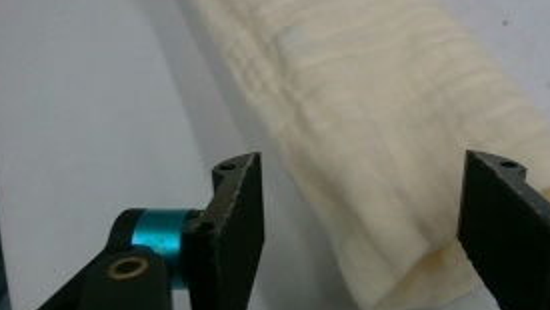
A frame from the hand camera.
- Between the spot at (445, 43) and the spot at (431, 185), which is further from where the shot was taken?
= spot at (445, 43)
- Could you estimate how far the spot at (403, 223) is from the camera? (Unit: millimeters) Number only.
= 93
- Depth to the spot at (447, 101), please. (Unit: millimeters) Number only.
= 114
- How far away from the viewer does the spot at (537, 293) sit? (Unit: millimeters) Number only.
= 63
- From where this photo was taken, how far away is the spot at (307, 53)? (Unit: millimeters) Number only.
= 131
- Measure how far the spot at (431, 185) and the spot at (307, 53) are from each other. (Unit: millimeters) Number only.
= 56
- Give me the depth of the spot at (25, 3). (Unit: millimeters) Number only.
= 235
